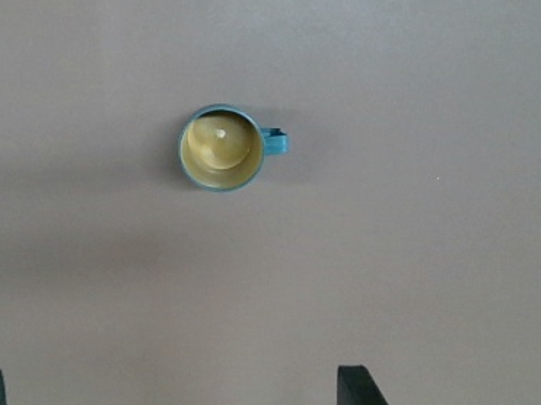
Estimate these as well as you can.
Prompt: I'm wondering how far the spot at pixel (22, 16) is from the spot at pixel (86, 86). (in cm) No need to be exact. Leave out the unit.
Response: 10

Prompt: Report the depth value at the spot at pixel (82, 239). (in cm) No need to be exact. Leave out the unit.
Response: 63

Prompt: Compute the depth of the spot at pixel (0, 112) in camera coordinates. (in cm) No need to be exact. Leave out the unit.
Response: 59

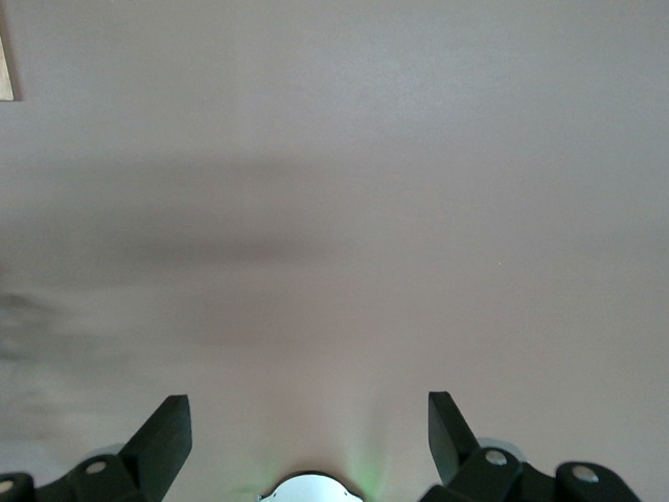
Prompt: I'm wondering how far the spot at pixel (388, 405) is from the spot at pixel (453, 410). (in cm) No need to be exact. Leave out the unit.
Response: 57

Prompt: Report the depth value at the spot at pixel (571, 302). (in cm) No need to be exact. Leave out the unit.
Response: 61

Prompt: Compute the depth of the spot at pixel (441, 188) in camera coordinates. (in cm) No need to be exact. Leave out the unit.
Response: 55

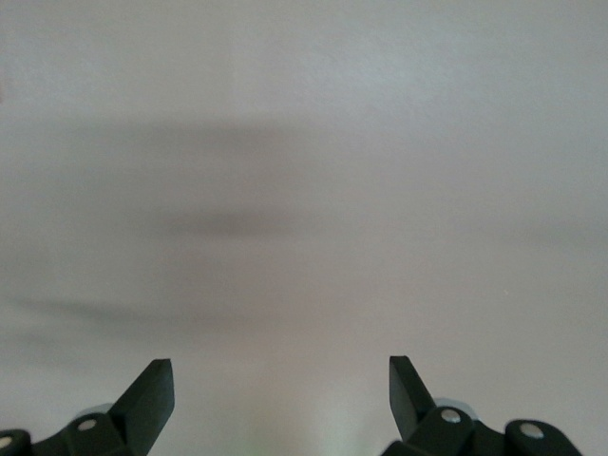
Prompt: I'm wondering how far the spot at pixel (370, 369) is from the spot at pixel (581, 314). (in cm) No need to be exact. Leave out the unit.
Response: 30

Prompt: Report the depth value at the spot at pixel (143, 389). (in cm) No need to be exact. Leave out the unit.
Response: 12

Prompt: Compute the depth of the spot at pixel (370, 369) in camera coordinates. (in cm) No need to be exact. Leave out the unit.
Response: 53

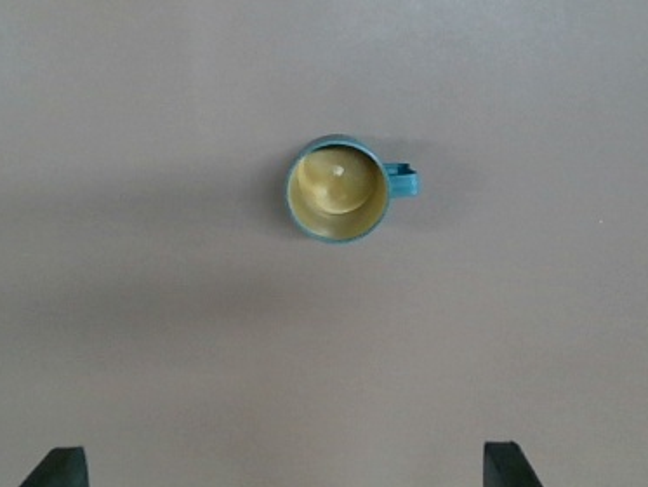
Prompt: I'm wondering how far the spot at pixel (98, 225) is from the spot at pixel (75, 411). (in cm) No need to be exact. Leave out the unit.
Response: 19

Prompt: Report the depth value at the spot at pixel (198, 254). (in cm) No need to be exact. Leave out the unit.
Response: 64

Prompt: Compute the depth of the spot at pixel (468, 265) in camera coordinates. (in cm) No need to be exact. Leave out the unit.
Response: 63

